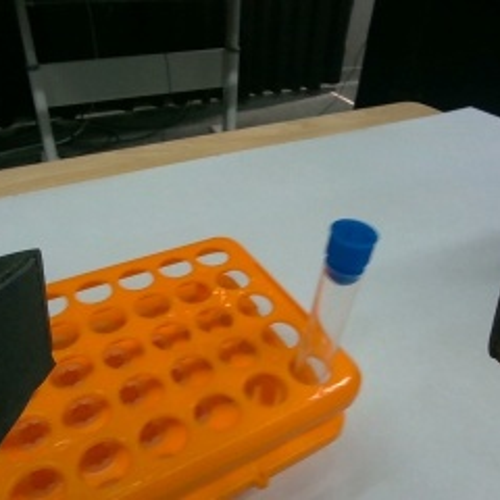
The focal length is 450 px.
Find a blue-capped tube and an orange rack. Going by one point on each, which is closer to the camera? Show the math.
Blue-capped tube: pixel (355, 234), depth ≈ 15.4 cm
Orange rack: pixel (173, 411), depth ≈ 17.5 cm
Depths: 15.4 < 17.5
Closer to the camera: blue-capped tube
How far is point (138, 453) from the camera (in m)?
0.161
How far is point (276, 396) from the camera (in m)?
0.186
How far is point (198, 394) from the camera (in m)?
0.182
